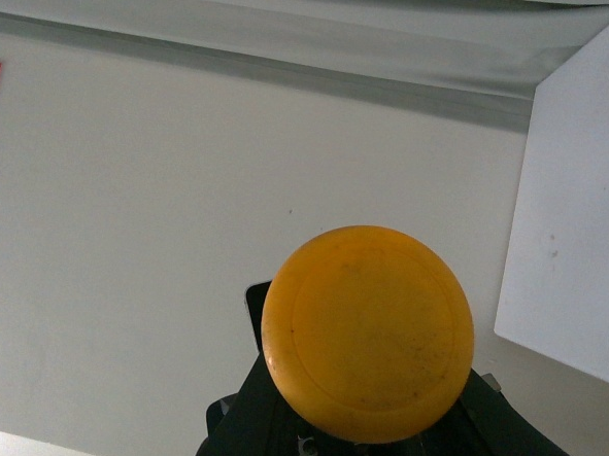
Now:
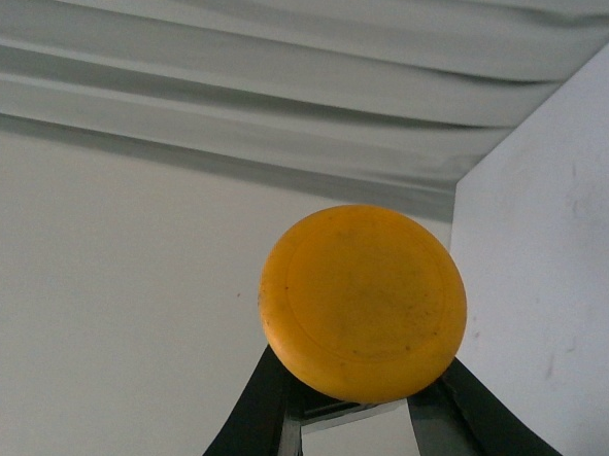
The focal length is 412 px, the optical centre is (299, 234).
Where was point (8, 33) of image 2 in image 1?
out of view
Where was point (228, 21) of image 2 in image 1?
out of view
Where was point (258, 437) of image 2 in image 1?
on the gripper
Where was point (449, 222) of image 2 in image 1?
[525, 133]
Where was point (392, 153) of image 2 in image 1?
[464, 50]
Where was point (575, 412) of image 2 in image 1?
out of view
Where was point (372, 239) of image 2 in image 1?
moved
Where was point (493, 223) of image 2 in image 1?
[583, 129]
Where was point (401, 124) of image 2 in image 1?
[483, 7]
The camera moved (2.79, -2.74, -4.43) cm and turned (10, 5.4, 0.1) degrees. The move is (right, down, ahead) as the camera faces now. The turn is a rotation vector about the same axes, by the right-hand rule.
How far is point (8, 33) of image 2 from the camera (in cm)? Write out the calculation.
Match in image 1: out of view, so can't triangulate
Depth by eye ≈ 54.4 cm
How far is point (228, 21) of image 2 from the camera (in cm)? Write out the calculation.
Match in image 1: out of view, so can't triangulate
Depth by eye ≈ 46.4 cm
